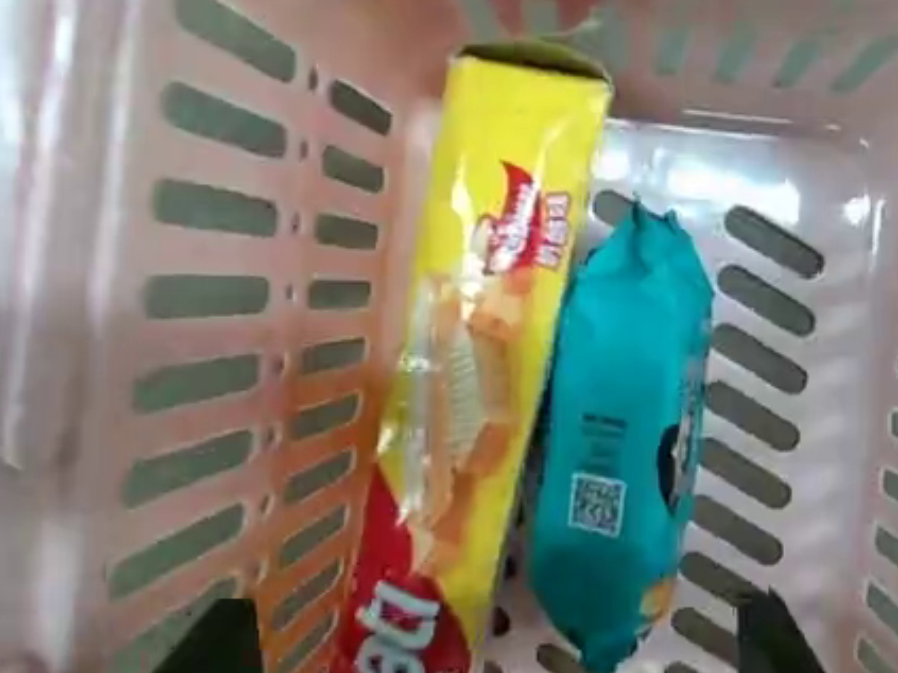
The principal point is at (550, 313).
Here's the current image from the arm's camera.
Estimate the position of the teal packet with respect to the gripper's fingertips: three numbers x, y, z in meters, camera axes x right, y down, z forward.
(0.030, -0.050, 0.053)
